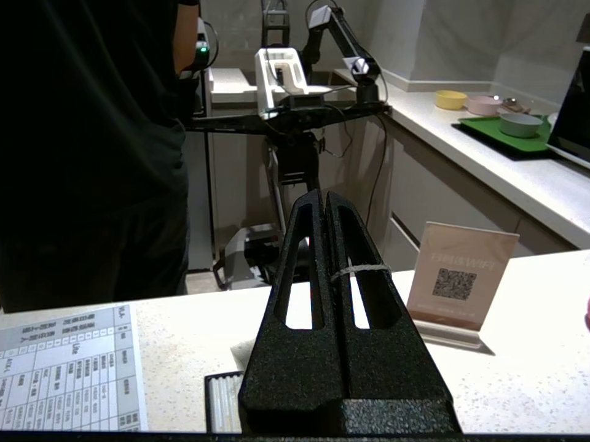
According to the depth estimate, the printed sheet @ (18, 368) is 0.44 meters from the camera.
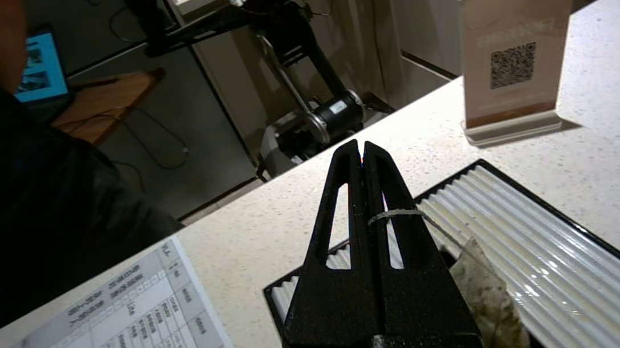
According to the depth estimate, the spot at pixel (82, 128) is 0.91 meters from the camera.
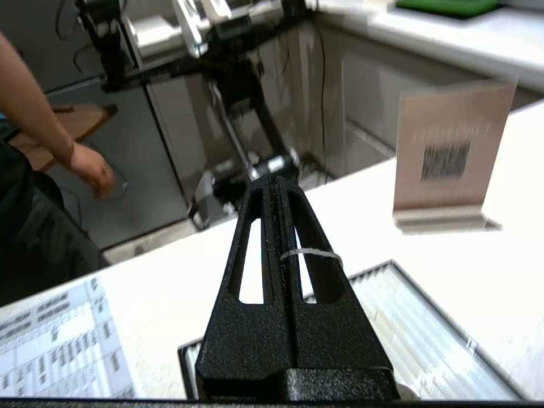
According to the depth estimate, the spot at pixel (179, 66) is 1.17 meters from the camera.
